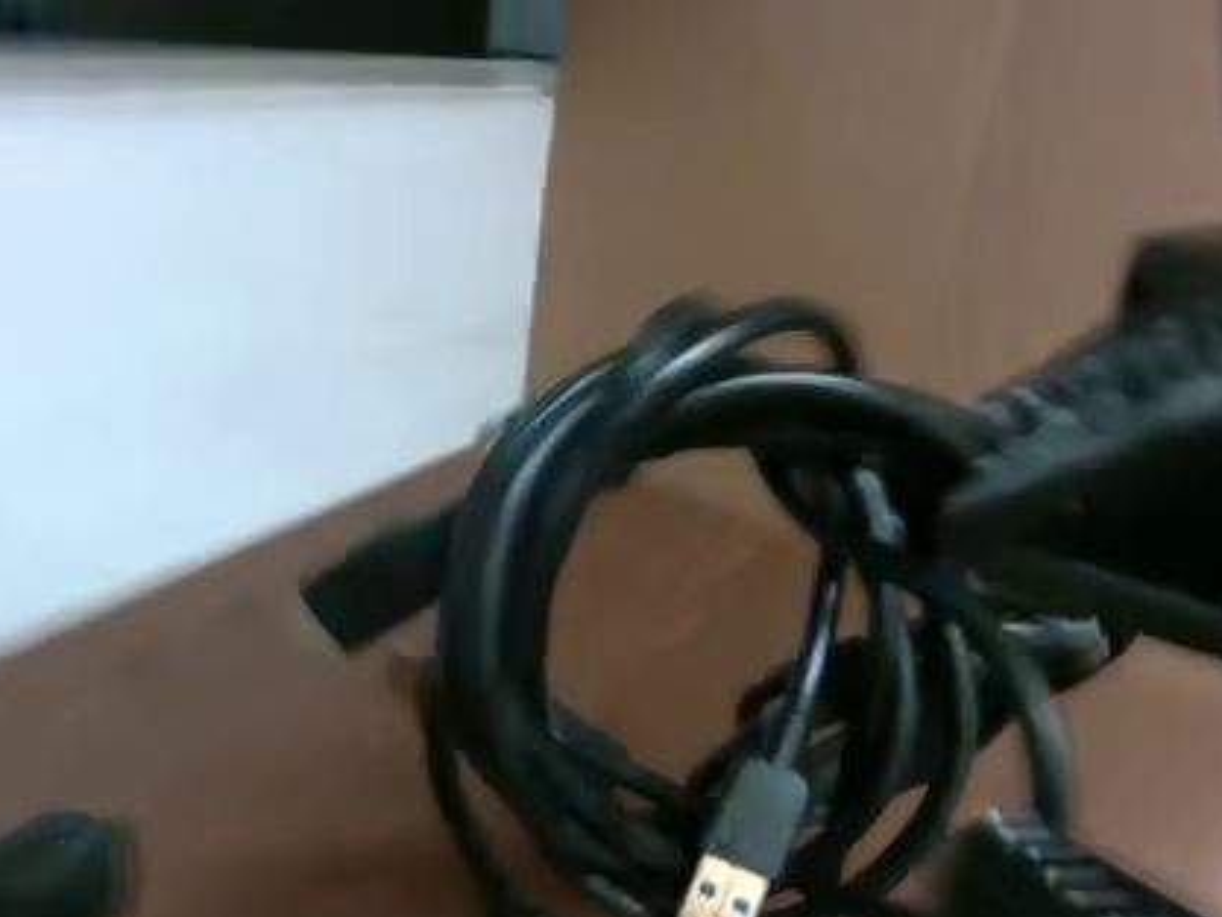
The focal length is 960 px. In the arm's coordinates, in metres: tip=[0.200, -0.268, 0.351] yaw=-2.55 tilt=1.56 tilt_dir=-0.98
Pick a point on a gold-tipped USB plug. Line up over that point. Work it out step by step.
Gold-tipped USB plug: at (725, 877)
Spot straight below the gripper: below the picture
Offset right in the picture ≈ 0.036 m
Offset up in the picture ≈ 0.042 m
Picture right, in the arm's axes = (cos(yaw), sin(yaw)) = (cos(-2.55), sin(-2.55)) = (-0.830, -0.558)
Picture up, in the arm's axes = (-sin(yaw), cos(yaw)) = (0.558, -0.830)
Move = offset right × picture right + offset up × picture up = 0.036 × (-0.830, -0.558) + 0.042 × (0.558, -0.830) = (-0.006, -0.055) m
Target = tip + move = (0.200, -0.268) + (-0.006, -0.055) = (0.194, -0.323) m
Length of the move = √((-0.006)² + (-0.055)²) = 0.055 m
Already lined up (within 0.02 m)? 0.055 ≥ 0.02, so no
